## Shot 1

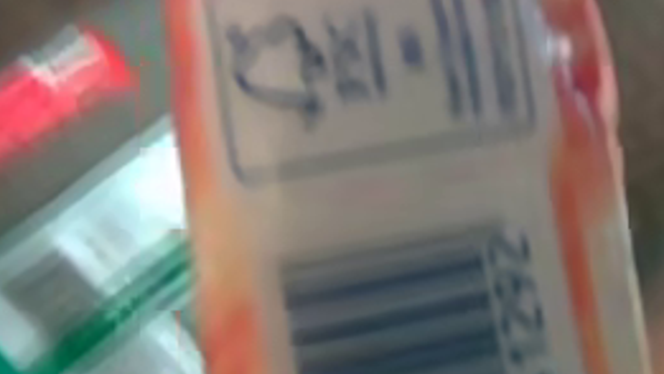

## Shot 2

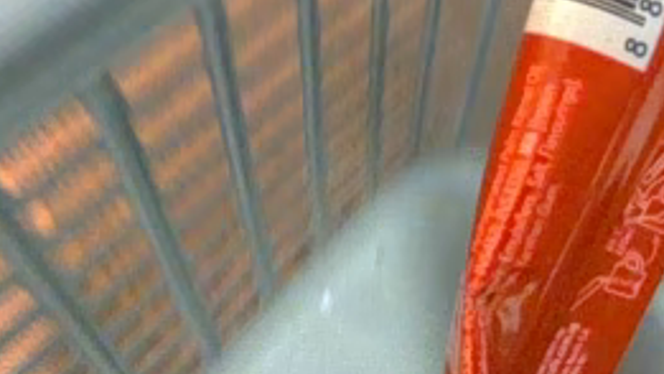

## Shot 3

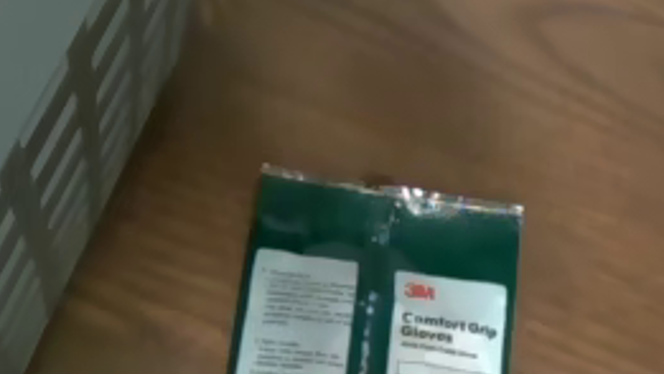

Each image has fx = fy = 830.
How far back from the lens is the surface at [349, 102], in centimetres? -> About 46.9 centimeters.
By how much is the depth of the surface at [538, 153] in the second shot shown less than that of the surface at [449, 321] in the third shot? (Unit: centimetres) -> 32.7 centimeters.
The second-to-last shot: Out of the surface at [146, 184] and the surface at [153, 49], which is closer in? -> The surface at [153, 49].
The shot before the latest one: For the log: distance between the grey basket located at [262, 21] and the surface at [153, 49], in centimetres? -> About 4.2 centimeters.
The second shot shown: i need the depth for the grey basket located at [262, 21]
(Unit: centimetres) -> About 25.5 centimeters.
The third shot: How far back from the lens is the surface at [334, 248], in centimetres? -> About 42.8 centimeters.
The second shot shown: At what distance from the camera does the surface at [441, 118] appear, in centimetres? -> About 42.3 centimeters.
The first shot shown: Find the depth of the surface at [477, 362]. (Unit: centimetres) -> About 6.2 centimeters.
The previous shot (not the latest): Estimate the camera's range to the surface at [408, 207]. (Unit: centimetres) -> About 46.3 centimeters.
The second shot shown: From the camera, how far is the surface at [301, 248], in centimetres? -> About 39.9 centimeters.
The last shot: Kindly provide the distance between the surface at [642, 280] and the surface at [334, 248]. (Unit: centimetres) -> About 17.8 centimeters.
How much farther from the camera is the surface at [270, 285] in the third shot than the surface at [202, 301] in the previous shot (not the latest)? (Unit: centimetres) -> 6.5 centimeters.
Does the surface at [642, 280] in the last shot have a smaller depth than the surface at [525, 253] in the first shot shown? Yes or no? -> No.
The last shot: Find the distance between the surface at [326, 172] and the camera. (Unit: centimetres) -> About 45.1 centimeters.
